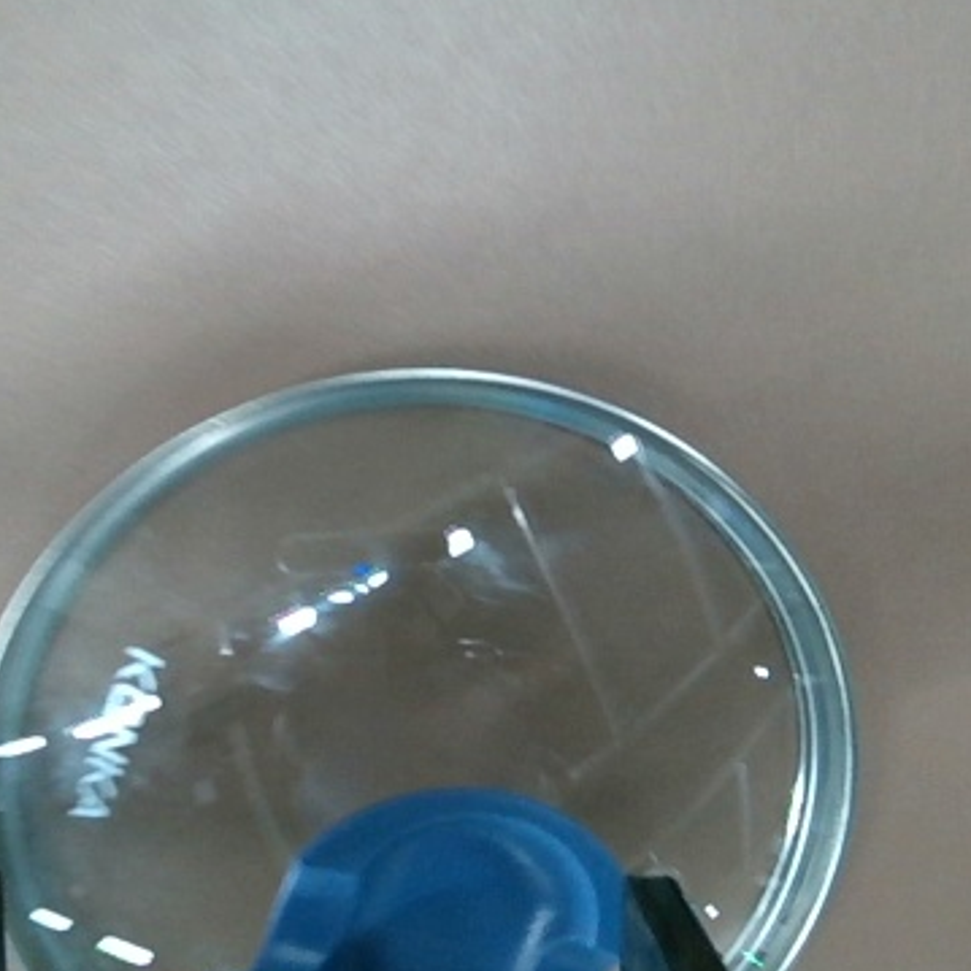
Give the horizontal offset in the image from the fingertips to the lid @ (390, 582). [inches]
0.5in to the right
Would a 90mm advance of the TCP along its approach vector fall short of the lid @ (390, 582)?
no
